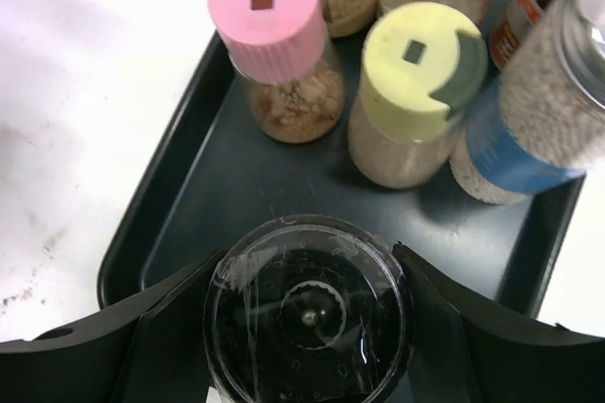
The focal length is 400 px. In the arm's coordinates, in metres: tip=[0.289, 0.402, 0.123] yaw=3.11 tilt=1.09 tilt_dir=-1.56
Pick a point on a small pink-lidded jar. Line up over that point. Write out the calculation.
Small pink-lidded jar: at (264, 8)
Where the gripper would land: (310, 256)
Gap right in the picture ~ -0.016 m
Gap up in the picture ~ 0.100 m
Picture right, in the arm's axes = (cos(yaw), sin(yaw)) = (cos(3.11), sin(3.11)) = (-1.000, 0.032)
Picture up, in the arm's axes = (-sin(yaw), cos(yaw)) = (-0.032, -1.000)
Move = gap right * picture right + gap up * picture up = -0.016 * (-1.000, 0.032) + 0.100 * (-0.032, -1.000) = (0.013, -0.101) m
Goal = tip + move = (0.289, 0.402) + (0.013, -0.101) = (0.302, 0.301) m
Length of the move = sqrt(0.013**2 + (-0.101)**2) = 0.102 m
Lined up already (within 0.02 m)? 0.102 >= 0.02, so no
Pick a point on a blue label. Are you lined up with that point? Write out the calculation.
Blue label: at (500, 161)
Where the gripper would land: (310, 256)
Gap right in the picture ~ 0.087 m
Gap up in the picture ~ 0.046 m
Picture right, in the arm's axes = (cos(yaw), sin(yaw)) = (cos(3.11), sin(3.11)) = (-1.000, 0.032)
Picture up, in the arm's axes = (-sin(yaw), cos(yaw)) = (-0.032, -1.000)
Move = gap right * picture right + gap up * picture up = 0.087 * (-1.000, 0.032) + 0.046 * (-0.032, -1.000) = (-0.088, -0.043) m
Goal = tip + move = (0.289, 0.402) + (-0.088, -0.043) = (0.201, 0.359) m
Length of the move = sqrt((-0.088)**2 + (-0.043)**2) = 0.098 m
Lined up (within 0.02 m)? 0.098 >= 0.02, so no
